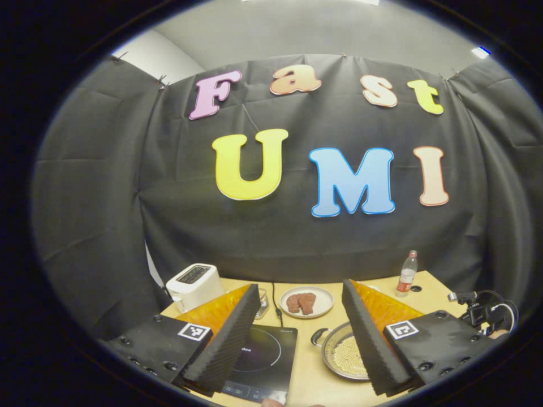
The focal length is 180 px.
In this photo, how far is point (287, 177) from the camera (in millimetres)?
790

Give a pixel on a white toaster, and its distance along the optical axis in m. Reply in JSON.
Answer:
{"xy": [192, 281], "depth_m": 0.591}

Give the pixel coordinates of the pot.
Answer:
(339, 353)

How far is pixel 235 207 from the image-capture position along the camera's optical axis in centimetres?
83.7

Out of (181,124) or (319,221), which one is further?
(181,124)

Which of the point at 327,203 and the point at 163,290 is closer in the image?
the point at 327,203

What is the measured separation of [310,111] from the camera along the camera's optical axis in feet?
2.467

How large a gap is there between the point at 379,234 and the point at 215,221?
781 millimetres

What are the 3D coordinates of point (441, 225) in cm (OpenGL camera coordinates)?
(85.1, -12.6, -60.5)

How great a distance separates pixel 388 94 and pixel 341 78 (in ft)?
0.899

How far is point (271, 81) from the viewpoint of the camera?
2.570 feet

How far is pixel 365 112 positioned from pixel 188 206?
1.048 meters

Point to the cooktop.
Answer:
[265,353]

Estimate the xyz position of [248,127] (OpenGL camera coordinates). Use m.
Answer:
(-0.124, 0.425, -0.820)

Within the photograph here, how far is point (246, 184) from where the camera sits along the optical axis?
819mm

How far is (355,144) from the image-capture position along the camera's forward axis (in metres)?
0.722

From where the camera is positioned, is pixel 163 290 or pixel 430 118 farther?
pixel 163 290

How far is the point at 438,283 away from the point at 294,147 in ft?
3.357

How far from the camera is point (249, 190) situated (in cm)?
81.8

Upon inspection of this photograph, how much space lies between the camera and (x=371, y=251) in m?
0.714
